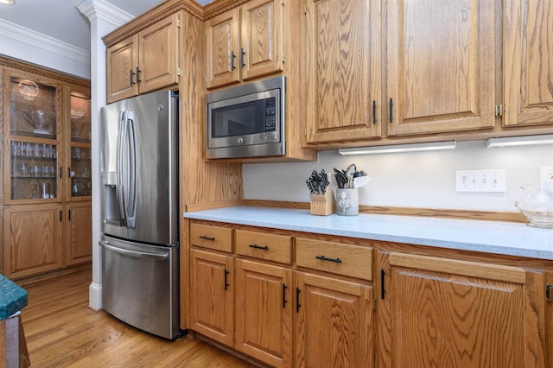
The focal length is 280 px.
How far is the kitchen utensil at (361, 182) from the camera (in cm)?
170.5
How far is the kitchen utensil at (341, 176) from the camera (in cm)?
171.6
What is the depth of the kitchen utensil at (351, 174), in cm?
170.5
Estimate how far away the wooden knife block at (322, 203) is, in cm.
174.5
